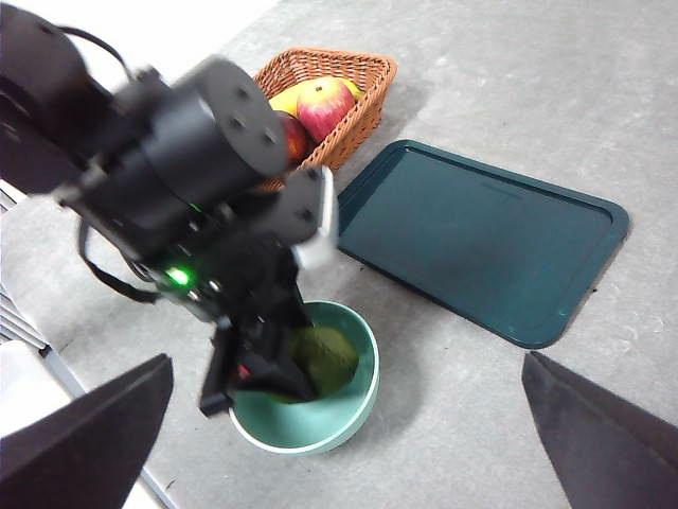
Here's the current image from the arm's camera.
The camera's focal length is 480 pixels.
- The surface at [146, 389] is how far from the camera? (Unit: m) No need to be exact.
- ~0.11 metres.
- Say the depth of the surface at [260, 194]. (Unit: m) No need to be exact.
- ~0.27 metres.
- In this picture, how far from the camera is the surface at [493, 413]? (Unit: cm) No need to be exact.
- ~35 centimetres.
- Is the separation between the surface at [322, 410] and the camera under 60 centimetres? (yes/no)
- Yes.
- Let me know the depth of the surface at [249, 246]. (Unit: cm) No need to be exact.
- ~26 centimetres.
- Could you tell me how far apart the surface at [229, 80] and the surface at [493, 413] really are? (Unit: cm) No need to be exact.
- ~29 centimetres.
